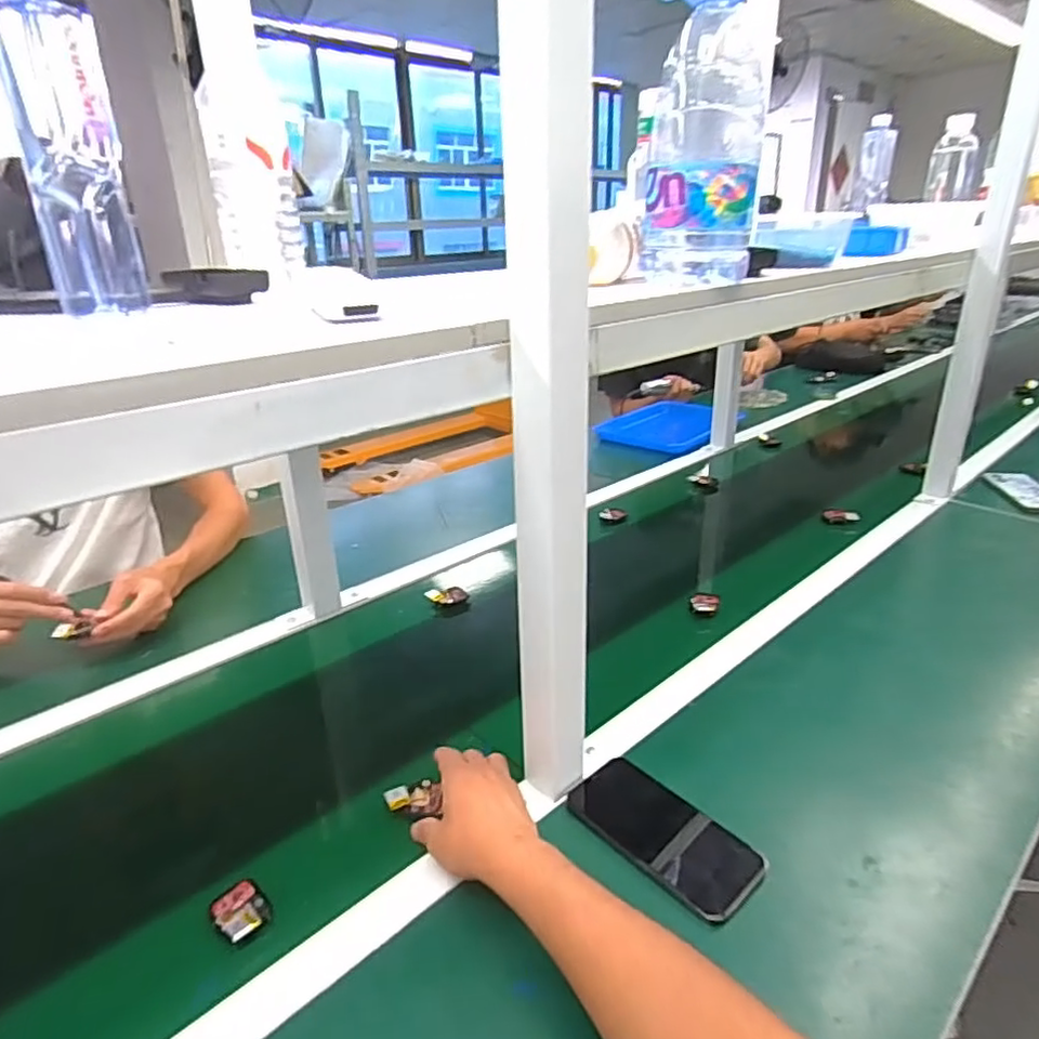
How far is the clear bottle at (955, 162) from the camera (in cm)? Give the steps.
Endpoints: (956, 113), (948, 201)
Real size ≈ 15.3 cm
Size in pixels = sqrt((956 - 948)^2 + (201 - 113)^2) = 88 px
Focal length ≈ 680 px
Depth = focal length * real size / size in pixels = 680 * 15.3 / 88 = 118.2 cm
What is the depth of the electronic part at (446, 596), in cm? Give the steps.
Endpoints: (427, 600), (469, 594)
Real size ≈ 5.8 cm
Size in pixels = sqrt((469 - 427)^2 + (600 - 594)^2) = 42 px
Depth = focal length * real size / size in pixels = 680 * 5.8 / 42 = 93.9 cm
